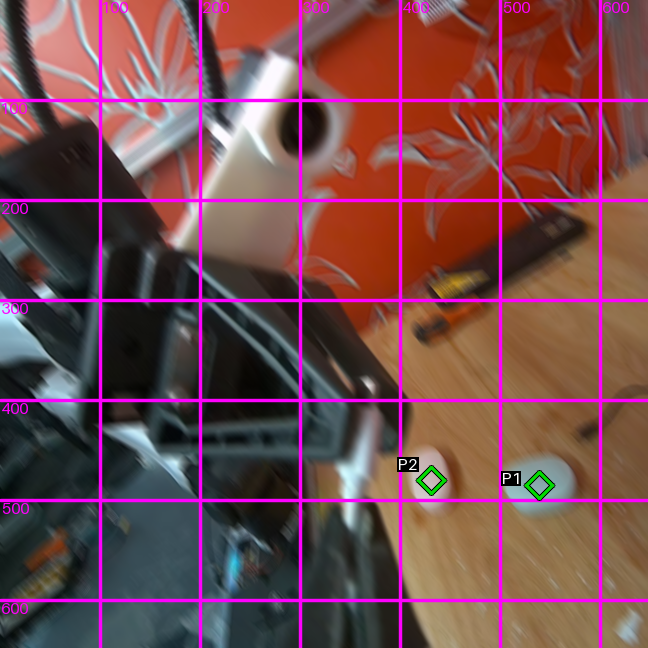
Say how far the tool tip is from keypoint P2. Keypoint P2 is 30.8 centimeters away.
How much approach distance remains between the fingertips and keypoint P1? I'd say 16.3 centimeters.
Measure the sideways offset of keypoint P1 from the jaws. 16.3 centimeters right to line up with keypoint P1.
